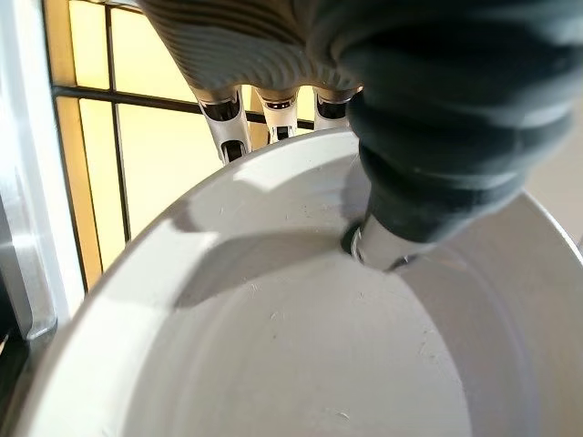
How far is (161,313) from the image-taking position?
86 mm

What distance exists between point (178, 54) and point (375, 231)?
7.8 cm

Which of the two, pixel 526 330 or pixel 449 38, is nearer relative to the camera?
pixel 449 38

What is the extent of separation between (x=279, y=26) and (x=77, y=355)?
9.1 centimetres

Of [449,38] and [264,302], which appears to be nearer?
[449,38]

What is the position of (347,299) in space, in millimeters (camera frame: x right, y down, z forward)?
(20, 26, 115)

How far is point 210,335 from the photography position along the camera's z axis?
0.096m

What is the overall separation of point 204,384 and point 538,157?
0.107 meters

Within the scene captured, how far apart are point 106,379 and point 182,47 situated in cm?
9.0

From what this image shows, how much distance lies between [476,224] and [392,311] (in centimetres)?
5.5

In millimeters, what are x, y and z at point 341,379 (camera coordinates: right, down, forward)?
(16, 54, 107)

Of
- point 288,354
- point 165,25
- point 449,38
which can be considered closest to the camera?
point 449,38

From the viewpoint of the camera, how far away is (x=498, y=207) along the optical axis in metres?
0.069

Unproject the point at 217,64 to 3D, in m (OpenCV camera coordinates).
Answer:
(-0.022, -0.048, 0.080)

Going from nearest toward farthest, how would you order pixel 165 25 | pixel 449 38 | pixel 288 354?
1. pixel 449 38
2. pixel 165 25
3. pixel 288 354

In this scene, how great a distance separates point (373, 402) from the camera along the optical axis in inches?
4.22

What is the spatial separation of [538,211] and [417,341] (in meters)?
0.077

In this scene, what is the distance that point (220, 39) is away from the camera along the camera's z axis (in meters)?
0.071

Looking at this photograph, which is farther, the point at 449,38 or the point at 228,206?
the point at 228,206

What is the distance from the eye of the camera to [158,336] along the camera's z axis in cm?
8.6

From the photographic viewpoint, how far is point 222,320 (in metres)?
0.098

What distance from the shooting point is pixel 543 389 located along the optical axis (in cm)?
12.1

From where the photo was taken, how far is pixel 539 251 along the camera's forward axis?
0.126 metres
